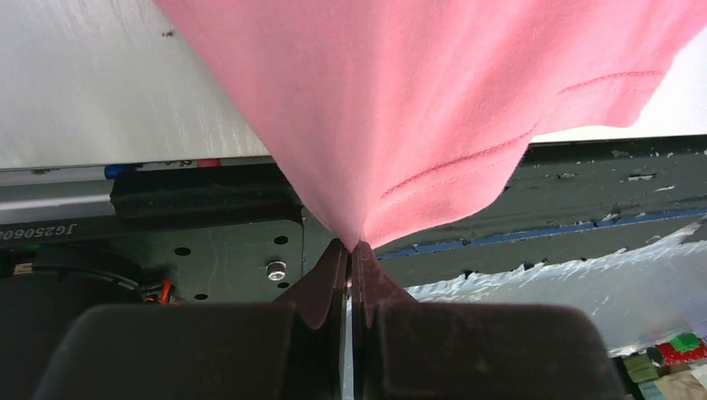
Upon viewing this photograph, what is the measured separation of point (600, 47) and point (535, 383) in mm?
141

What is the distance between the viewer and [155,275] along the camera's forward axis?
161 mm

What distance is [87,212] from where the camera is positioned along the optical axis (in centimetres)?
13.5

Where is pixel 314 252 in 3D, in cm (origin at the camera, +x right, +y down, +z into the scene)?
(-2.0, 2.7, 18.5)

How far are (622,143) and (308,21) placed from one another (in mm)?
178

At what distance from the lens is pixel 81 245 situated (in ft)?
0.44

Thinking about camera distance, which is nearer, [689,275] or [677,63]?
[677,63]

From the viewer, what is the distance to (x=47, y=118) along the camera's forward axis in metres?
0.10

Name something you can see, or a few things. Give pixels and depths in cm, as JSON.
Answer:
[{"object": "pink cloth", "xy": [418, 100], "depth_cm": 12.2}]

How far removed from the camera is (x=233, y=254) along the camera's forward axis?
0.16 meters

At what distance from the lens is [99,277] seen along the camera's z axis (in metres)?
0.14

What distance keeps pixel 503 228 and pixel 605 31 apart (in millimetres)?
120

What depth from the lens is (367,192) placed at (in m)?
0.14

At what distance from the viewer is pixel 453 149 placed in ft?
0.47

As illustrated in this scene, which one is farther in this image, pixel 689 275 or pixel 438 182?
pixel 689 275

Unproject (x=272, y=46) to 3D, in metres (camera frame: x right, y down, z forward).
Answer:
(-0.023, -0.044, 0.101)

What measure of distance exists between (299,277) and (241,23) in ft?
0.41

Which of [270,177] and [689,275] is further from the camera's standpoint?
[689,275]
